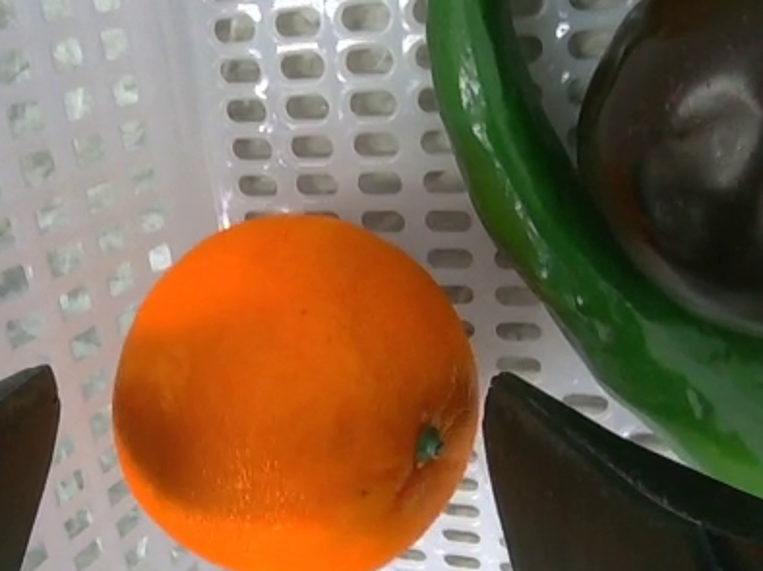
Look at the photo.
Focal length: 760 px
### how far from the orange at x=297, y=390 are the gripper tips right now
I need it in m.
0.016 meters

